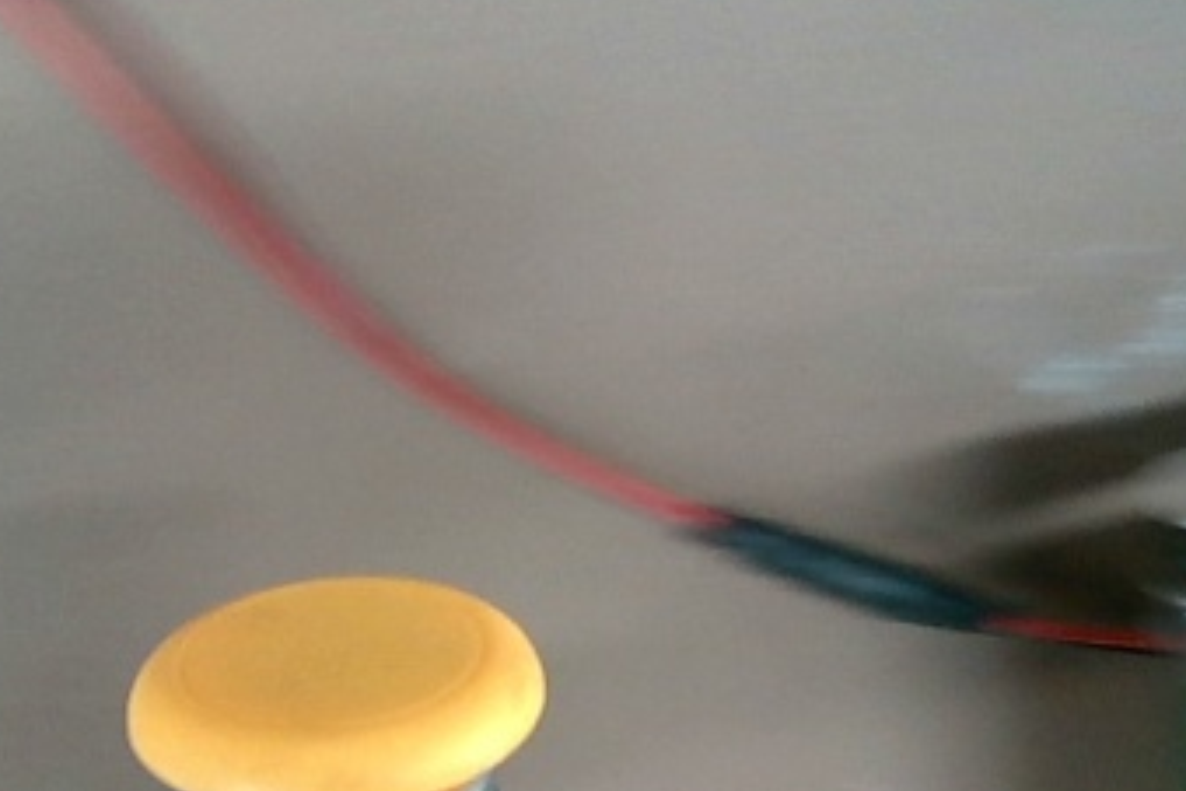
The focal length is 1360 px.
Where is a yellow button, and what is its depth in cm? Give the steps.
Pixel: (362, 694)
Edge pixels: (153, 770), (520, 632)
Span in pixels = √((520 - 153)² + (770 - 632)²) = 392 px
True span ≈ 3.8 cm
Distance from the camera = focal length · true span / span in pixels = 1360 · 3.8 / 392 = 13.2 cm
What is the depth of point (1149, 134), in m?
0.221
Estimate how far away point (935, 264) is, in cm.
23.0
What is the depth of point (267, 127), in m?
0.220
